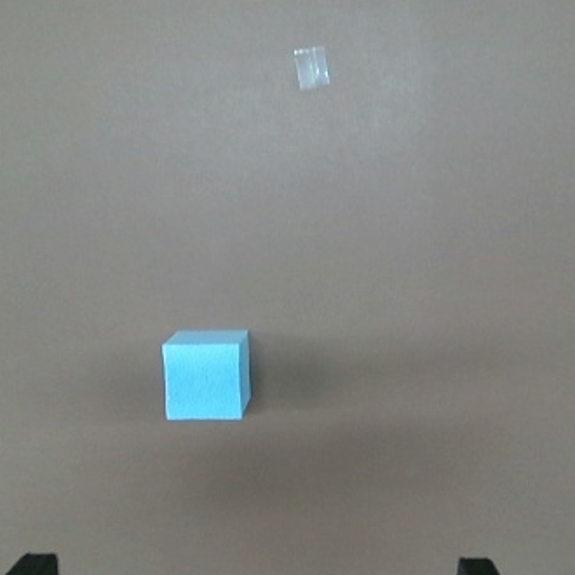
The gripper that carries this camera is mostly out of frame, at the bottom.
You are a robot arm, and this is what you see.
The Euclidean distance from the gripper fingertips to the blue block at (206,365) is 372 mm.
